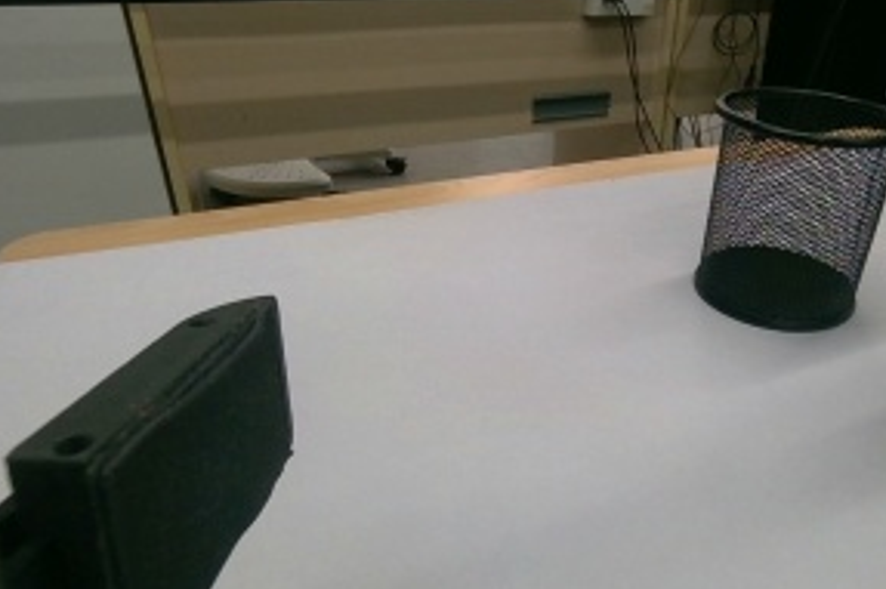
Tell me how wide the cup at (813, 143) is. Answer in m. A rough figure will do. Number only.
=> 0.07
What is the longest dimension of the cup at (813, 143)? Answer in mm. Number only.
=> 123
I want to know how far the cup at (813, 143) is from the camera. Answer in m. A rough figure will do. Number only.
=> 0.28
